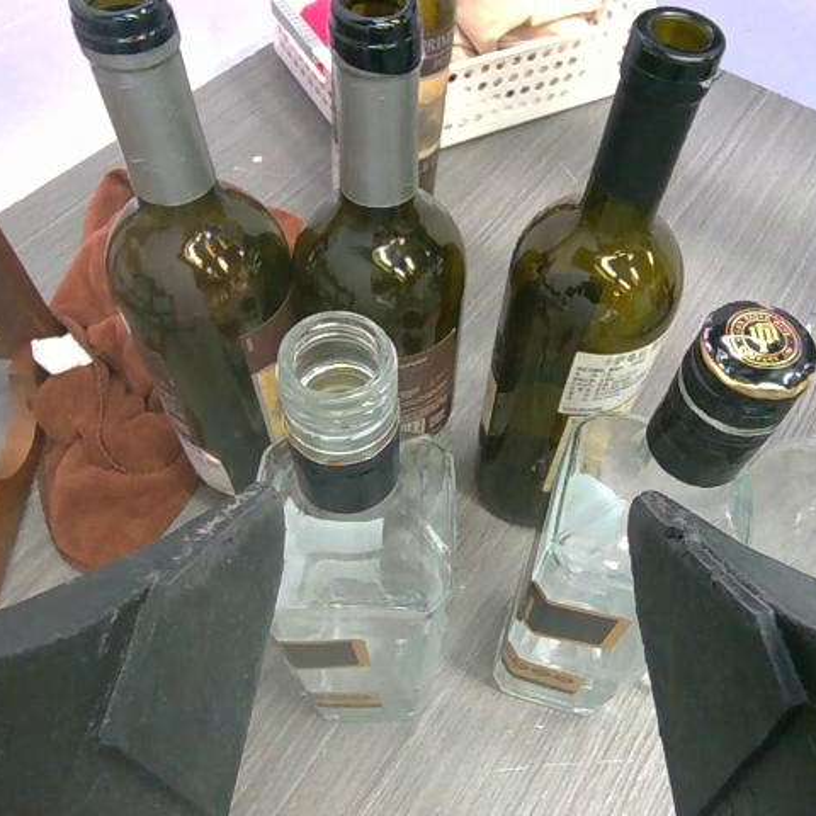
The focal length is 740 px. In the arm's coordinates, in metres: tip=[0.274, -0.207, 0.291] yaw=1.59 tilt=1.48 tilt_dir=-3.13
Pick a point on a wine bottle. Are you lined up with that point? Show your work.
Wine bottle: at (594, 288)
Spot straight below the gripper: (435, 756)
Offset right in the picture ≈ 0.057 m
Offset up in the picture ≈ 0.133 m
Picture right, in the arm's axes = (cos(yaw), sin(yaw)) = (cos(1.59), sin(1.59)) = (-0.019, 1.000)
Picture up, in the arm's axes = (-sin(yaw), cos(yaw)) = (-1.000, -0.019)
Move = offset right × picture right + offset up × picture up = 0.057 × (-0.019, 1.000) + 0.133 × (-1.000, -0.019) = (-0.134, 0.054) m
Goal = tip + move = (0.274, -0.207) + (-0.134, 0.054) = (0.140, -0.153) m
Length of the move = √((-0.134)² + 0.054²) = 0.144 m
Lined up (within 0.02 m)? 0.144 ≥ 0.02, so no
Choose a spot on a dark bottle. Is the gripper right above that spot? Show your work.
Dark bottle: at (198, 254)
Spot straight below the gripper: (435, 756)
Offset right in the picture ≈ -0.094 m
Offset up in the picture ≈ 0.135 m
Picture right, in the arm's axes = (cos(yaw), sin(yaw)) = (cos(1.59), sin(1.59)) = (-0.019, 1.000)
Picture up, in the arm's axes = (-sin(yaw), cos(yaw)) = (-1.000, -0.019)
Move = offset right × picture right + offset up × picture up = -0.094 × (-0.019, 1.000) + 0.135 × (-1.000, -0.019) = (-0.133, -0.097) m
Goal = tip + move = (0.274, -0.207) + (-0.133, -0.097) = (0.141, -0.304) m
Length of the move = √((-0.133)² + (-0.097)²) = 0.165 m
Lined up (within 0.02 m)? 0.165 ≥ 0.02, so no
